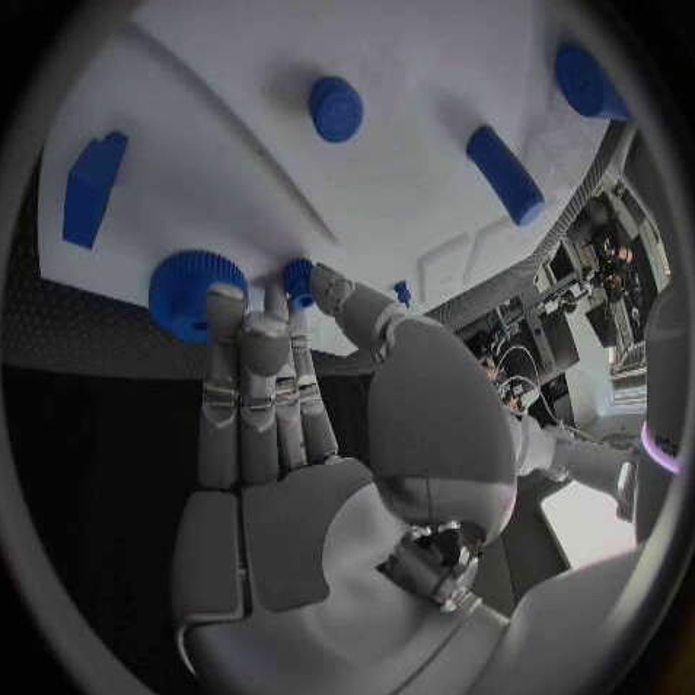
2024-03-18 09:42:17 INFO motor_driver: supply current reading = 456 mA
Say the depth of the small blue peg at pixel (x=297, y=277). Answer in cm. Tell me briefly. 11.3 cm.
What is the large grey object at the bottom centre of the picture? A robot hand
which one closer to camera, the surface at (x=220, y=198) or the surface at (x=501, y=220)? Tell me briefly. The surface at (x=220, y=198) is nearer.
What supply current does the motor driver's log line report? The log line reports a supply current of 456 mA.
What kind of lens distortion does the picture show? Round fisheye distortion
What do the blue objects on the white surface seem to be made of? Plastic
